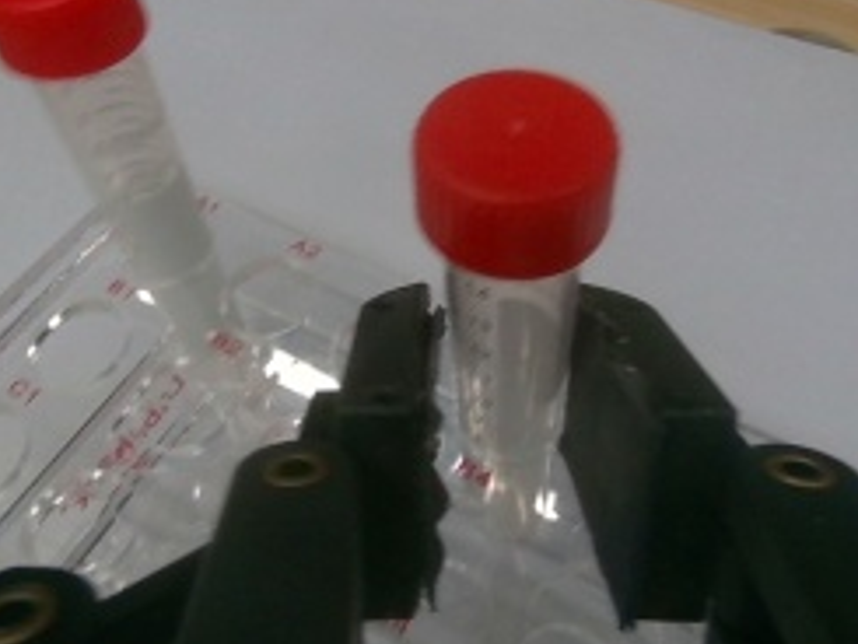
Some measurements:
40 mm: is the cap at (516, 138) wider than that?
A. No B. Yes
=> A.
